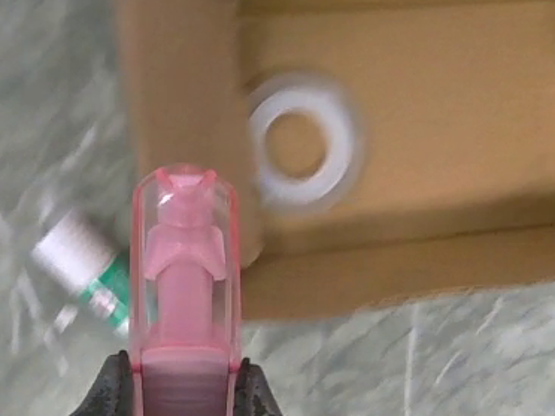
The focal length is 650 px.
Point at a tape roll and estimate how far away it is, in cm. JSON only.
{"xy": [300, 93], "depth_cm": 22.9}
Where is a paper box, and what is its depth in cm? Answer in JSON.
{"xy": [502, 43], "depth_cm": 24.6}
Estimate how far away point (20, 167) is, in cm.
22.6
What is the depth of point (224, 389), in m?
0.119
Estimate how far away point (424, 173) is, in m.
0.250
